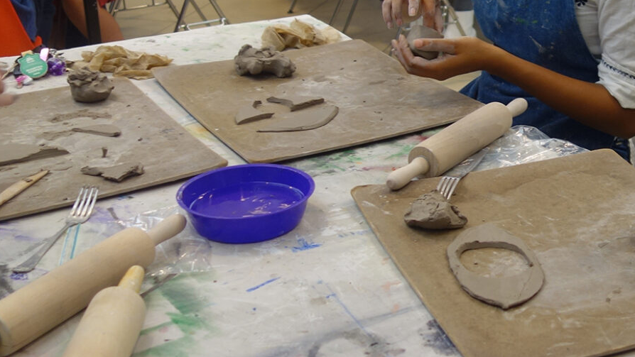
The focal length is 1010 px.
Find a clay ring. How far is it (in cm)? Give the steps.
Location: (495, 284)
Endpoints: (454, 239), (535, 294)
Apparent span = sqrt((535 - 454)^2 + (294 - 239)^2) = 98 px
Physical span: about 11.2 cm
Depth = focal length * physical span / apparent span = 1010 * 11.2 / 98 = 115.4 cm
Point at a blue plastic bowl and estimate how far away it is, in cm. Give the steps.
Location: (246, 202)
Endpoints: (183, 208), (311, 194)
Apparent span = sqrt((311 - 183)^2 + (208 - 194)^2) = 129 px
Physical span: about 17.0 cm
Depth = focal length * physical span / apparent span = 1010 * 17.0 / 129 = 133.1 cm
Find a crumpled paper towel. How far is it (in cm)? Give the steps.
Location: (121, 62)
Endpoints: (77, 61), (167, 64)
Apparent span = sqrt((167 - 77)^2 + (64 - 61)^2) = 90 px
Physical span: about 16.5 cm
Depth = focal length * physical span / apparent span = 1010 * 16.5 / 90 = 185.2 cm
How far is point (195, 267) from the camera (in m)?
1.236
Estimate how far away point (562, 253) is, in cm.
120.6
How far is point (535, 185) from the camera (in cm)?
134.5
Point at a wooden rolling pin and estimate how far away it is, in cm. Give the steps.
Location: (457, 143)
Endpoints: (386, 184), (525, 100)
Apparent span = sqrt((525 - 386)^2 + (184 - 100)^2) = 162 px
Physical span: about 22.9 cm
Depth = focal length * physical span / apparent span = 1010 * 22.9 / 162 = 142.8 cm
